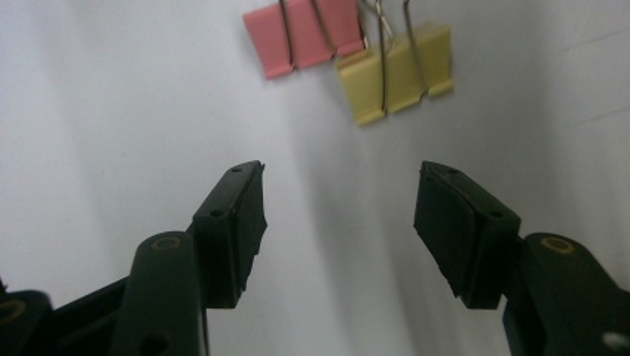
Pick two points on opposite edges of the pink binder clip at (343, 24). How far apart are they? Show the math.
True span ≈ 1.3 cm
Edge pixels: (326, 28), (358, 22)
Span in the image = √((358 - 326)² + (28 - 22)²) = 33 px
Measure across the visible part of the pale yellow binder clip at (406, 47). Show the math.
True span ≈ 4.2 cm
Edge pixels: (338, 75), (448, 30)
Span in the image = √((448 - 338)² + (75 - 30)²) = 119 px
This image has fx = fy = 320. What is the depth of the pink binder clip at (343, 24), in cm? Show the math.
Distance = focal length · true span / span in the image = 320 · 1.3 / 33 = 12.6 cm
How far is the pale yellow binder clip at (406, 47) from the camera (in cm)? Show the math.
Distance = focal length · true span / span in the image = 320 · 4.2 / 119 = 11.3 cm
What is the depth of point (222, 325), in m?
0.154
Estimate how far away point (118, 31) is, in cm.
14.0
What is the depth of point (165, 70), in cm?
14.1
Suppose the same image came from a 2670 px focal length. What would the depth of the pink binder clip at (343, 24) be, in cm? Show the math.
Distance = focal length · true span / span in the image = 2670 · 1.3 / 33 = 105.2 cm
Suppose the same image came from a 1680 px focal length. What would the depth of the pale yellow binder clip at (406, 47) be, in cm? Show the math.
Distance = focal length · true span / span in the image = 1680 · 4.2 / 119 = 59.3 cm
